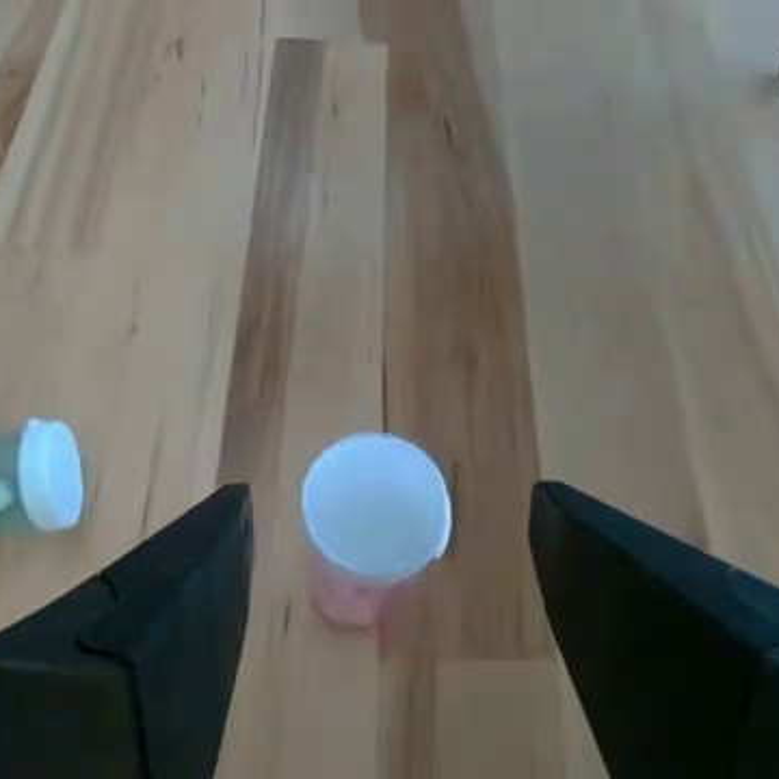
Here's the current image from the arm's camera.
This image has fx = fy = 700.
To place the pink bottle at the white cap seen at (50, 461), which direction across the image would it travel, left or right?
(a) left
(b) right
a

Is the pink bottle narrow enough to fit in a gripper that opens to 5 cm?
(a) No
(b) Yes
b

